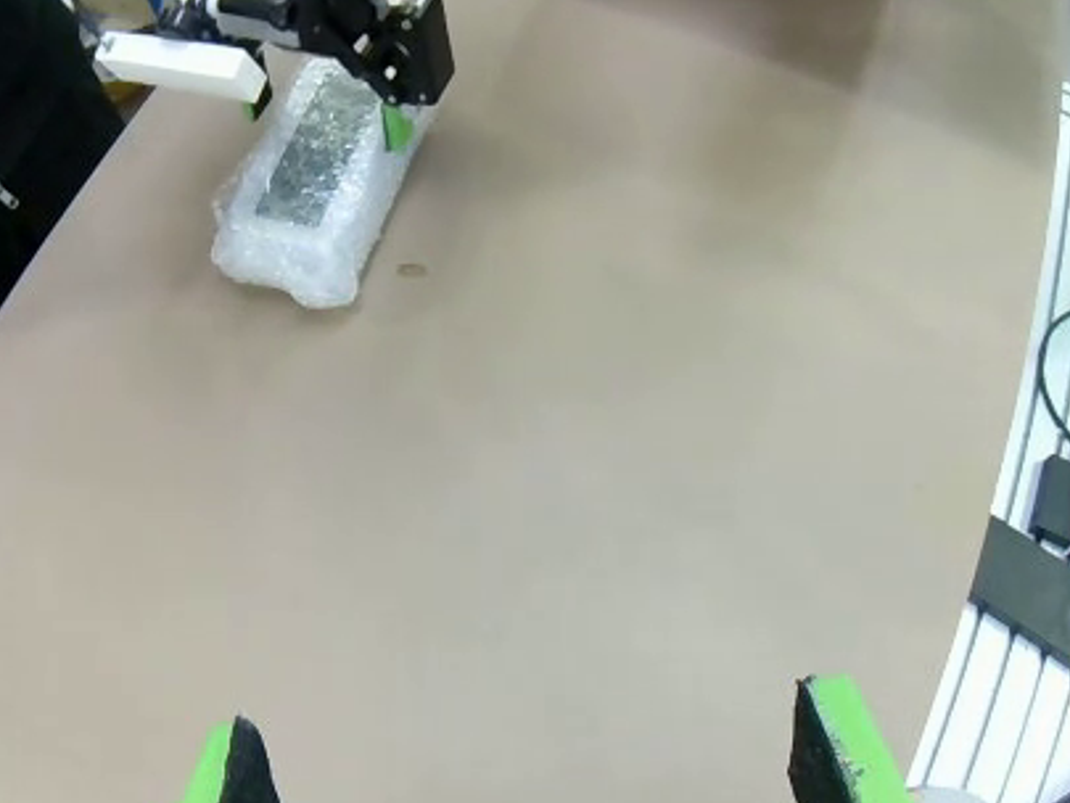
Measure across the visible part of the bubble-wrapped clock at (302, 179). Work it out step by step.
Actual size ~ 9.0 cm
Endpoints: (246, 156), (387, 216)
Size in the image = sqrt((387 - 246)**2 + (216 - 156)**2) = 153 px
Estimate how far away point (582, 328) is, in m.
0.527
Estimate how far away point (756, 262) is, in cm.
53.4
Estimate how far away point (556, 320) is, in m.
0.529
